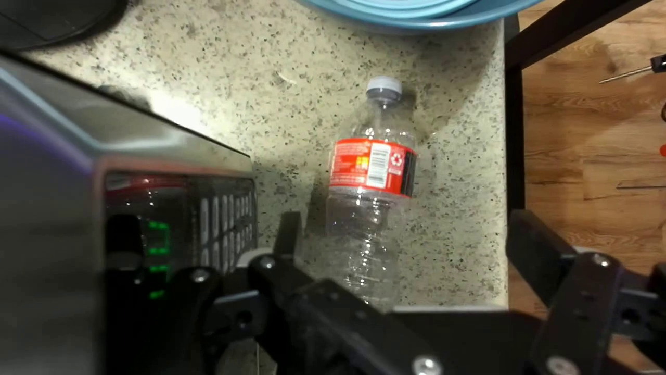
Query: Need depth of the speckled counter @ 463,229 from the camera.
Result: That's 349 mm.
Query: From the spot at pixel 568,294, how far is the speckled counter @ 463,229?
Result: Somewhere around 262 mm.
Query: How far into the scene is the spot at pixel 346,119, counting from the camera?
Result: I'd say 340 mm.
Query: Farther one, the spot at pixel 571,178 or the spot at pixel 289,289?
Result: The spot at pixel 571,178 lies farther out.
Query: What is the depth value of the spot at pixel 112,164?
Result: 82 mm or so.
